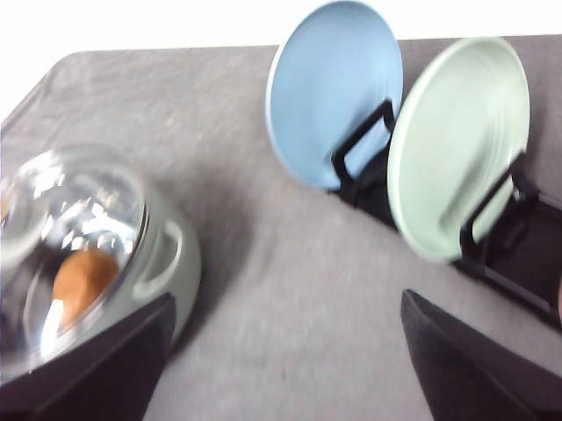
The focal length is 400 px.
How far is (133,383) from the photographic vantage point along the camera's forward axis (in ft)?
0.315

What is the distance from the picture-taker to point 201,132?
0.655m

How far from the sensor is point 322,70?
443 mm

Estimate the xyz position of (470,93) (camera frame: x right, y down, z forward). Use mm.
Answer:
(170, -109, 373)

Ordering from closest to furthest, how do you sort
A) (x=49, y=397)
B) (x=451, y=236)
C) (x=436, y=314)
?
1. (x=49, y=397)
2. (x=436, y=314)
3. (x=451, y=236)

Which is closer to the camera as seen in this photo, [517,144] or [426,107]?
[426,107]

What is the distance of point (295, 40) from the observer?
15.74 inches

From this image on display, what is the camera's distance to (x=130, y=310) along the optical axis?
366 mm

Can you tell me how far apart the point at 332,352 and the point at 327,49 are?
0.321 meters

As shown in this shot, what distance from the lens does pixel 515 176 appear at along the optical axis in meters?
0.414

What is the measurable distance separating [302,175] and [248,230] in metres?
0.114

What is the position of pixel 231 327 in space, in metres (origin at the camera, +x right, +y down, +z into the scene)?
(-0.064, 0.133, 0.446)

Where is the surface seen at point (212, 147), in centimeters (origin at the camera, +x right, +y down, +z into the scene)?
(-12.1, -9.8, 62.8)

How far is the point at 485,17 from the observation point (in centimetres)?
57.9

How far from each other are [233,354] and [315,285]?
0.116m

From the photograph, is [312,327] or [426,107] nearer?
[426,107]

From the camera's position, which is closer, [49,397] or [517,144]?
[49,397]

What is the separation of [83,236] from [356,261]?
1.143 feet

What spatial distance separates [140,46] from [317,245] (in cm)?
67.0

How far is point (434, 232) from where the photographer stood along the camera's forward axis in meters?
0.393

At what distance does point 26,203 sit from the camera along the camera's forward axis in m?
0.374

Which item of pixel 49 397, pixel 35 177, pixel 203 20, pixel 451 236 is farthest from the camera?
pixel 203 20

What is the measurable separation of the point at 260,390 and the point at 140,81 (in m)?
0.648
